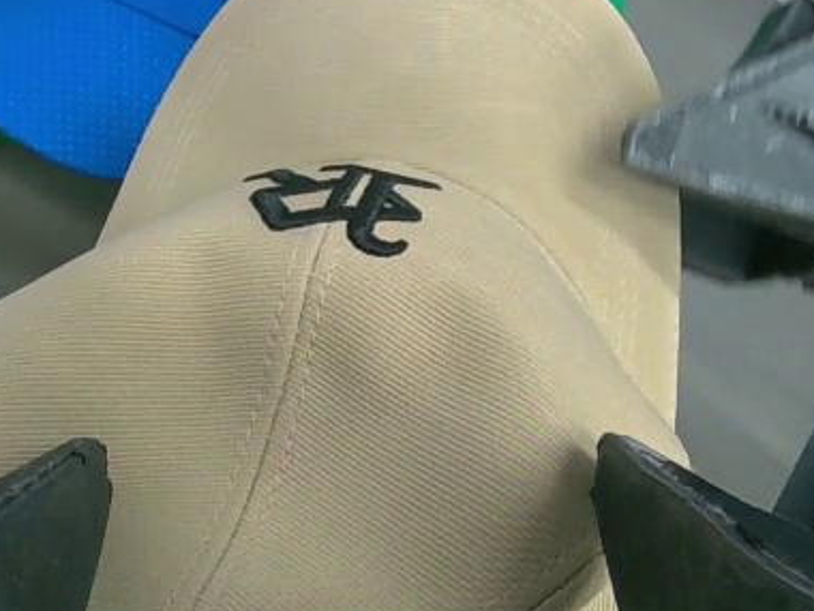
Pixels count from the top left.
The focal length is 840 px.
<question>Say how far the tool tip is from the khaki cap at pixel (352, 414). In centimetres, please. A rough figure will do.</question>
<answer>Approximately 1 cm</answer>
